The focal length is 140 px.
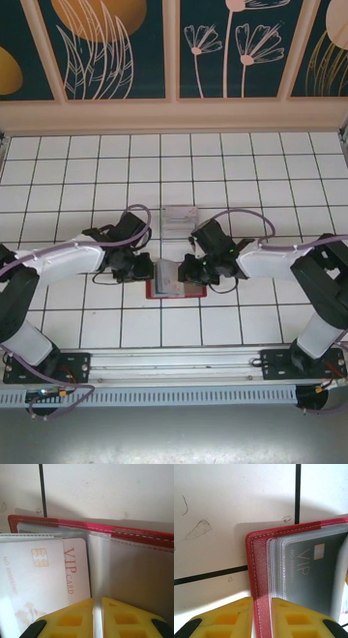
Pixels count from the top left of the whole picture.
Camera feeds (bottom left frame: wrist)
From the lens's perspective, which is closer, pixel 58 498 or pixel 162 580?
pixel 162 580

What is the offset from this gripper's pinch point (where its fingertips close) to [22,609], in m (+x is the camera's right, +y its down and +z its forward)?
(-0.049, 0.003, 0.002)

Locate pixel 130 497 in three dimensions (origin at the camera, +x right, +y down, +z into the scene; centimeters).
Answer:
(2.0, -2.5, 6.6)

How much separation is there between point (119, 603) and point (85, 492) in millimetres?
65

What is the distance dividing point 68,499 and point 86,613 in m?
0.067

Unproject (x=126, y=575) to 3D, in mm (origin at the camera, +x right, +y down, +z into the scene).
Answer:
(21, 13, 76)

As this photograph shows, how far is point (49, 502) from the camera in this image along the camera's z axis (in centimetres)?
10.2

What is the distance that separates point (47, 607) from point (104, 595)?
3.8 cm

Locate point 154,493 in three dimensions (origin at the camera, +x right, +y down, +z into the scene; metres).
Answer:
(0.029, -0.024, 0.059)

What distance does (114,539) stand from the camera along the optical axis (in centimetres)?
7.7

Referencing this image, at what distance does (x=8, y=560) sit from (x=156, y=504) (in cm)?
8.1

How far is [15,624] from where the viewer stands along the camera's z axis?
0.329 ft

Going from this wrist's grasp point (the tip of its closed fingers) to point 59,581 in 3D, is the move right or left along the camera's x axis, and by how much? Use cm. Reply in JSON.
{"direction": "left", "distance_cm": 2.4}

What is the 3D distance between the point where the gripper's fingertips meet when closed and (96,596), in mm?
6

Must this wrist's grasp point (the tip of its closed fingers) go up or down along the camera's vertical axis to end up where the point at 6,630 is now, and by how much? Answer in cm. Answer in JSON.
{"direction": "down", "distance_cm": 2.1}

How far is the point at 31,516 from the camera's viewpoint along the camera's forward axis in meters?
0.113

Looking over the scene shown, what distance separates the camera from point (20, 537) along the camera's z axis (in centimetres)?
7.8

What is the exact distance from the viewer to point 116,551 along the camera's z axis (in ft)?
0.251

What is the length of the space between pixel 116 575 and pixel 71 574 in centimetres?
2.6

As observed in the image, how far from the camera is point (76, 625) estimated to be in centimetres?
7.1

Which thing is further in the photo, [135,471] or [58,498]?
[58,498]

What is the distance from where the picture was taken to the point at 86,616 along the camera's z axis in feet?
0.218

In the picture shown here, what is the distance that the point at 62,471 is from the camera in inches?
3.43

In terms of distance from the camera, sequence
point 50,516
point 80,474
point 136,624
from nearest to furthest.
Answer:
point 136,624 < point 80,474 < point 50,516

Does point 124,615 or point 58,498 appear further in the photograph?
point 58,498

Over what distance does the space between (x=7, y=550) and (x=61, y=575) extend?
0.106 ft

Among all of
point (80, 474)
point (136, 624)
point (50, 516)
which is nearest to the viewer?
point (136, 624)
